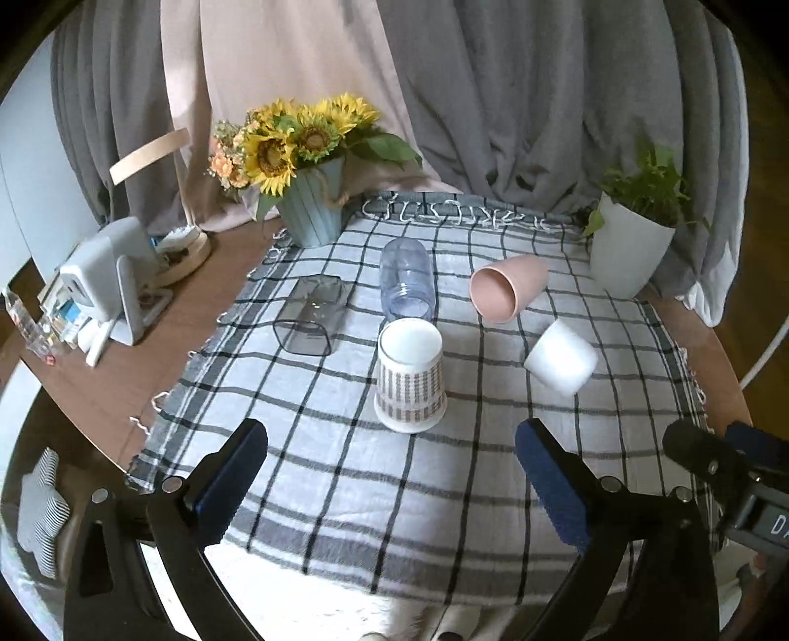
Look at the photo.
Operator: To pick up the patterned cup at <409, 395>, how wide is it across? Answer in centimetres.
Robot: My estimate is 5.2 cm.
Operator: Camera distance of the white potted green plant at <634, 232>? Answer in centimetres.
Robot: Estimated at 31.0 cm.
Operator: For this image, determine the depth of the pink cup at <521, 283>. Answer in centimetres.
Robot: Roughly 33.2 cm from the viewpoint.
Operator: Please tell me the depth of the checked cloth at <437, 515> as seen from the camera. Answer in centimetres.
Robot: I'd estimate 22.0 cm.
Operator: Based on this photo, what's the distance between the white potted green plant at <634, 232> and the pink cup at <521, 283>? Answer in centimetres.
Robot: Close to 21.2 cm.
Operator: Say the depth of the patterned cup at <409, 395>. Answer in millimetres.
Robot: The camera is 241 mm from the patterned cup at <409, 395>.
